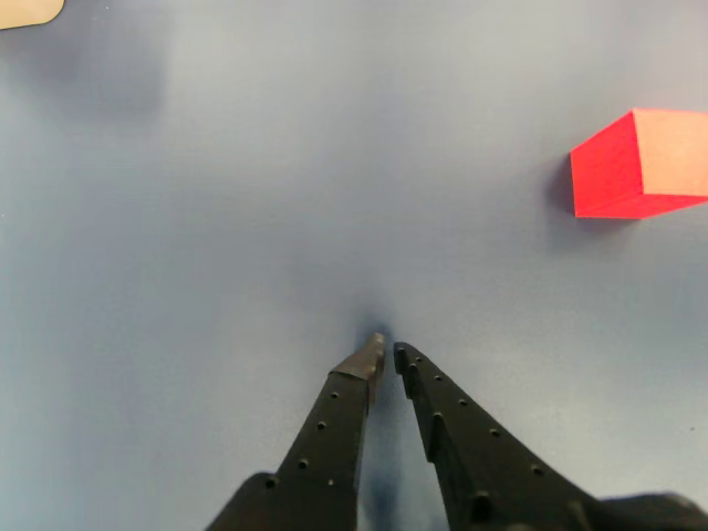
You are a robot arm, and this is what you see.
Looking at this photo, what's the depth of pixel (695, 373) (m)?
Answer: 0.147 m
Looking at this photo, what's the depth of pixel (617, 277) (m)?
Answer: 0.154 m
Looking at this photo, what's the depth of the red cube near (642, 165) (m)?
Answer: 0.122 m
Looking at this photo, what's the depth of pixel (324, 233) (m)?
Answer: 0.163 m
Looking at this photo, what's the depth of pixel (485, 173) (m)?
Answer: 0.163 m
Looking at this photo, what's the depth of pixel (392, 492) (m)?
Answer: 0.150 m
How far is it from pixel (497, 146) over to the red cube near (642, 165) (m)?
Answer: 0.055 m
